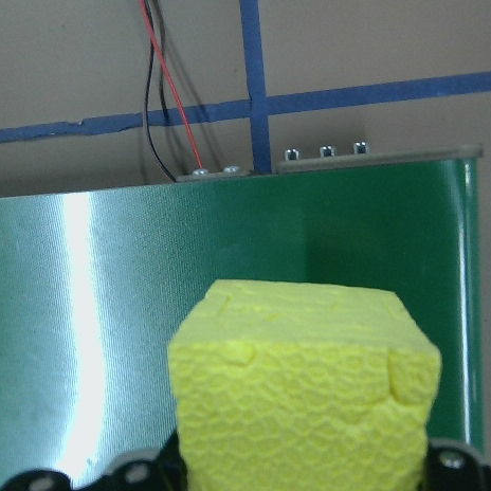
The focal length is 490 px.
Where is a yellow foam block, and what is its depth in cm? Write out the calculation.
Position in the image: (306, 384)
Edges: (173, 385), (437, 385)
Apparent size = 437 - 173 = 264 px
Real size ~ 6.0 cm
Distance = focal length * real size / apparent size = 490 * 6.0 / 264 = 11.1 cm
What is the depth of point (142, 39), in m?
0.273
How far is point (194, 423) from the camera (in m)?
0.115
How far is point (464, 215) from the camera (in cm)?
18.4
